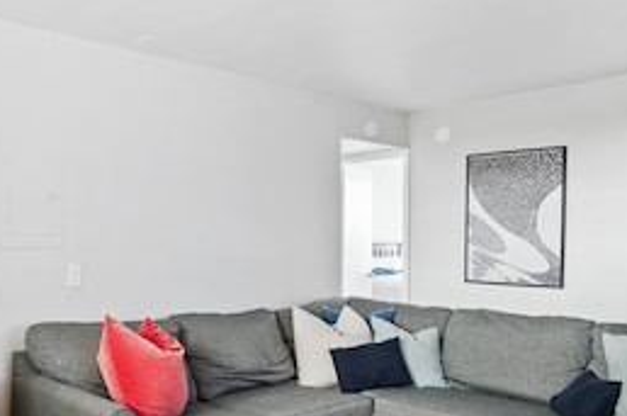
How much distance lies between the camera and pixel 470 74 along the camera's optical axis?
197 inches

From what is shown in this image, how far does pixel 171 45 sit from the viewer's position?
3.92 metres

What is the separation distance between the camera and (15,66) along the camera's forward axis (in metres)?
3.36

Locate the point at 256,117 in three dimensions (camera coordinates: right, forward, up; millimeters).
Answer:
(-437, 4781, 614)

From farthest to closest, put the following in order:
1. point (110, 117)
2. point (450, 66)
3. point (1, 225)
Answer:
point (450, 66)
point (110, 117)
point (1, 225)

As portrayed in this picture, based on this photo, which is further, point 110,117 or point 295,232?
point 295,232

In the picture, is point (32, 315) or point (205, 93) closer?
point (32, 315)

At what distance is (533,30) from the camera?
4.09m

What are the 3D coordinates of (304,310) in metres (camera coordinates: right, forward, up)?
(-0.09, 4.50, -0.69)

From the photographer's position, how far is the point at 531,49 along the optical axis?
447 cm

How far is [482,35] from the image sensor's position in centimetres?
413

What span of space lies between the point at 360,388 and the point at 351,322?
565 mm

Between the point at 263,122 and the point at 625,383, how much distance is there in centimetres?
269

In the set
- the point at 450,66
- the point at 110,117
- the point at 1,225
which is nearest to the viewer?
the point at 1,225

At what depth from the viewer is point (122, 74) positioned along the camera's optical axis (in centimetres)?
390

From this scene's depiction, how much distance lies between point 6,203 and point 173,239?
3.77 feet

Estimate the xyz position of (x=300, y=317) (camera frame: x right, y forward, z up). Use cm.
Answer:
(-11, 430, -71)

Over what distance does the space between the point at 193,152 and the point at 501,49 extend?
1.95 meters

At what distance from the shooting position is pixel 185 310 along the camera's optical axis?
4179 millimetres

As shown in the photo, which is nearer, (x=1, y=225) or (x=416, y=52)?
(x=1, y=225)

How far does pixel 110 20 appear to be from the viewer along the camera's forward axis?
345 cm

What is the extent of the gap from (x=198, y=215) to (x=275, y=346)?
0.98 m

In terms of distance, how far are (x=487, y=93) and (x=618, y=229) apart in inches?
53.4
